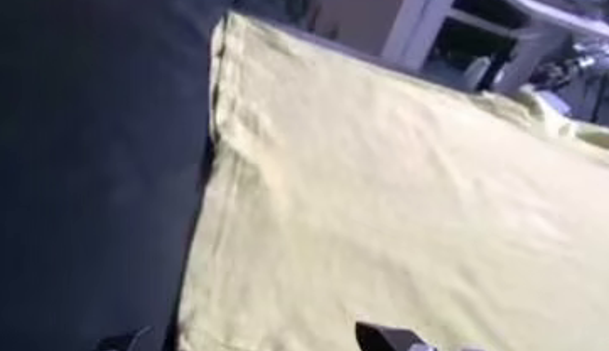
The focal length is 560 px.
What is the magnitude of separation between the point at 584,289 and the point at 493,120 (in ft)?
0.90

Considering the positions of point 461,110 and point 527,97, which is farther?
point 527,97

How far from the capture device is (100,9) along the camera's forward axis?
0.52 metres

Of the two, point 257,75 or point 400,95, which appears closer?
point 257,75

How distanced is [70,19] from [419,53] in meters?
1.02

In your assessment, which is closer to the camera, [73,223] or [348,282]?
[73,223]

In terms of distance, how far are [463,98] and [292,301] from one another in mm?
460

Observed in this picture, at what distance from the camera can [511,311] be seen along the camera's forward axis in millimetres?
370

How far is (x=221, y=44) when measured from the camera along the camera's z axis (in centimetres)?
55.7

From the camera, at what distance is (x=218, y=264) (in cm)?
30.1

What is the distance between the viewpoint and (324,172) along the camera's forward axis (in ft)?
1.39

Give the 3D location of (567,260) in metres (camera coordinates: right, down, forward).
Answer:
(0.203, 0.067, 0.455)

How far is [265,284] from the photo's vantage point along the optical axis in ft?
0.99

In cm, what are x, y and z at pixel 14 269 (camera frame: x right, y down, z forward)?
(-13.8, 4.4, 24.6)

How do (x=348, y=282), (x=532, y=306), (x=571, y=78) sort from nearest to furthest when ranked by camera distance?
(x=348, y=282)
(x=532, y=306)
(x=571, y=78)

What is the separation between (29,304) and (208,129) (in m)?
0.21

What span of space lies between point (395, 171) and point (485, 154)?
14.3 cm

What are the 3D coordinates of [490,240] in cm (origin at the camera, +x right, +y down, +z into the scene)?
(13.8, 5.0, 43.6)

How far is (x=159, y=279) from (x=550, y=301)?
0.27m

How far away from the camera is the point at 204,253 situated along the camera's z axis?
0.996ft

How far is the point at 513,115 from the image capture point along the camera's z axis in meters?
0.69

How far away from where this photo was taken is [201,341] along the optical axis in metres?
0.26

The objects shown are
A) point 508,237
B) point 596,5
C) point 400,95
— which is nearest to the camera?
point 508,237
